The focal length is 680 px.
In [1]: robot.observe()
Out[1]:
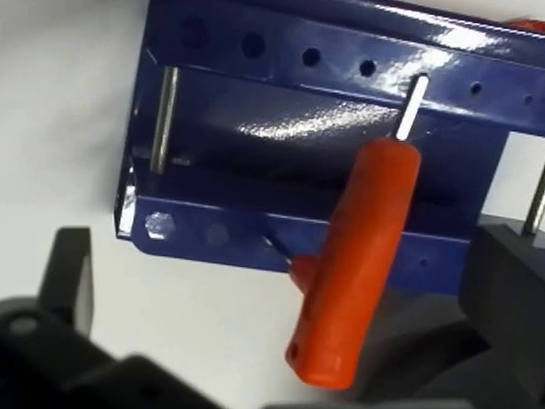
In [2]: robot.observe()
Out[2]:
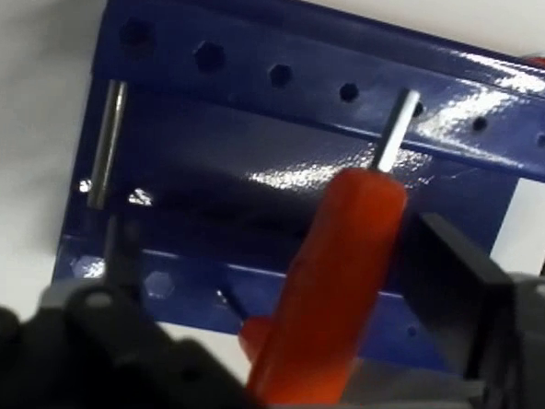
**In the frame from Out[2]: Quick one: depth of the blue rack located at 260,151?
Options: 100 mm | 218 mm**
218 mm

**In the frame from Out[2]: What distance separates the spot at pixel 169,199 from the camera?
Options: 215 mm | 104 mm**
215 mm

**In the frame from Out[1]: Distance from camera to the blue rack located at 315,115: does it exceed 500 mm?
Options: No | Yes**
No

